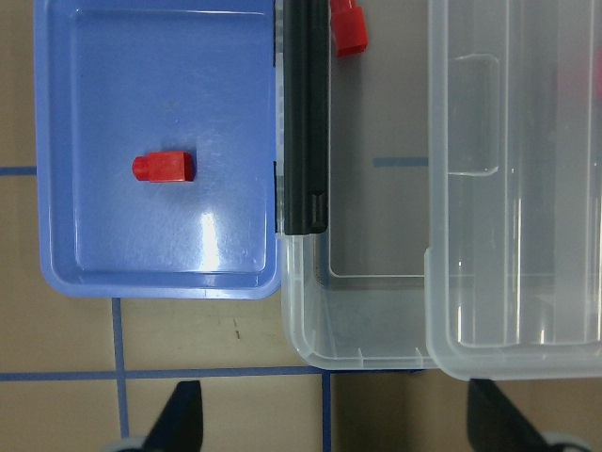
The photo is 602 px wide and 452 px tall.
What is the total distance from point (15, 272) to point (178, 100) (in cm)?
27.3

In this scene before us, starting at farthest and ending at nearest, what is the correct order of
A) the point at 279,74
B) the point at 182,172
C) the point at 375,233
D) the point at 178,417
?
the point at 375,233 > the point at 182,172 > the point at 279,74 > the point at 178,417

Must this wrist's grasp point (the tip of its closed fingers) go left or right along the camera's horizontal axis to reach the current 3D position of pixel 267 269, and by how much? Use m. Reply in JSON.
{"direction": "left", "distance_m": 0.054}

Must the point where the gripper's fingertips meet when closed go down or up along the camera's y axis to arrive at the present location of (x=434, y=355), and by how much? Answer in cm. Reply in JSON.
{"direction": "down", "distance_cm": 4.1}

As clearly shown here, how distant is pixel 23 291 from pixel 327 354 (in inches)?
15.06

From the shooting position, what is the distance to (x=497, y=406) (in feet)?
0.409

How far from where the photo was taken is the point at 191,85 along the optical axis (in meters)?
0.480

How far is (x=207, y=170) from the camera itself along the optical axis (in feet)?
1.605

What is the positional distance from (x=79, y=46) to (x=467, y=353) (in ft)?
1.628

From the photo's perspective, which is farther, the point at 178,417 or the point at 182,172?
the point at 182,172

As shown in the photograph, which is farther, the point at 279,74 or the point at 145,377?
the point at 145,377

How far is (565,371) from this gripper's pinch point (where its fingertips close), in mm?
271

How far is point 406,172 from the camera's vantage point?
485 millimetres

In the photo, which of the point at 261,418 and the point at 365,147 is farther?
the point at 261,418

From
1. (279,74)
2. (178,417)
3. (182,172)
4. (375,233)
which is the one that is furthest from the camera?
(375,233)

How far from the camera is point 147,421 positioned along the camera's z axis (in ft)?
1.691

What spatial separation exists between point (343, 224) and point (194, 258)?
0.175 meters

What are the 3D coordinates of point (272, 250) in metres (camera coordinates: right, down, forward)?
(-0.037, 0.028, 0.495)

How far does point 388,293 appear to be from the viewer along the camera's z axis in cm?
49.8

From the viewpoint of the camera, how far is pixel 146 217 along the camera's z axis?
494 millimetres

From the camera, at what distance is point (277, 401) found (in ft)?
1.689

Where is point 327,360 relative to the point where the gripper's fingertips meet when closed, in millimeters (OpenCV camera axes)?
(5, 43, 167)

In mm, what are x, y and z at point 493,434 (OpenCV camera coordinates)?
(55, 61, 126)

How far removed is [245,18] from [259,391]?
0.423 metres

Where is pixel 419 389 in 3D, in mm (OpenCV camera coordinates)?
(136, 193, 513)

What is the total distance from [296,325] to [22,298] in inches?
14.38

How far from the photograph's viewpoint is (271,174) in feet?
1.597
